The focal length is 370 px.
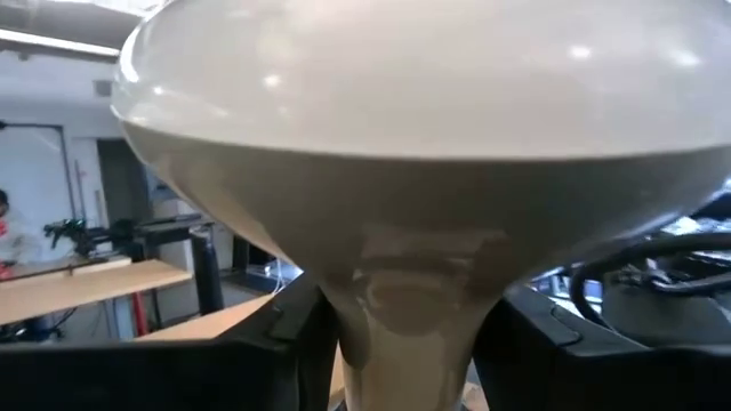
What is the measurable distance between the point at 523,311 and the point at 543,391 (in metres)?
0.01

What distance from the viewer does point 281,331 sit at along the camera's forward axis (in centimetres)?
6.3

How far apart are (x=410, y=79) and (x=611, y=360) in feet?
0.14

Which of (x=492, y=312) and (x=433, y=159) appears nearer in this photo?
(x=433, y=159)

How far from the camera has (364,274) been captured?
6.3cm

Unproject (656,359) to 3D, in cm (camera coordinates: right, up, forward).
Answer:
(3.0, -1.6, 3.8)

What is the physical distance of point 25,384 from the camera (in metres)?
0.04

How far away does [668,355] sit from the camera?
0.04 meters

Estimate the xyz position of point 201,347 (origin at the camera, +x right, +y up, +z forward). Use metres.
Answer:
(-0.016, -0.014, 0.036)

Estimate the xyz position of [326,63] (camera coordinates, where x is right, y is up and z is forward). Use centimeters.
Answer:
(-0.6, 2.0, 5.0)

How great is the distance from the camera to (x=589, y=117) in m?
0.05

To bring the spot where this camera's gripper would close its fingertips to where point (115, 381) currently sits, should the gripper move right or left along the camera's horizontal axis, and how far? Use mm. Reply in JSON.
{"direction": "left", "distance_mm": 36}

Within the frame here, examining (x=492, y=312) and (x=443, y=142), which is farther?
(x=492, y=312)

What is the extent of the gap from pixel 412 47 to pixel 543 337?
50 millimetres

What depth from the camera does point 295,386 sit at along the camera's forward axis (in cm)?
5.2

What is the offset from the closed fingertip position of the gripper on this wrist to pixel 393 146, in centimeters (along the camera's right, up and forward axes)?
(-0.7, 2.7, -6.2)

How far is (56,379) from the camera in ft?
0.12

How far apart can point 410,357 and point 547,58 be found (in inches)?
2.35

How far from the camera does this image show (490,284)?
63mm

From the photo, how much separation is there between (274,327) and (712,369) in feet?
0.19

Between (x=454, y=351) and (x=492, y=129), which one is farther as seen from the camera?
(x=454, y=351)

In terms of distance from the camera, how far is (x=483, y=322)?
0.08 meters

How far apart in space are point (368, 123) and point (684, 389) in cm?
4.3

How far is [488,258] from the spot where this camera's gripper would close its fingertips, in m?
0.05
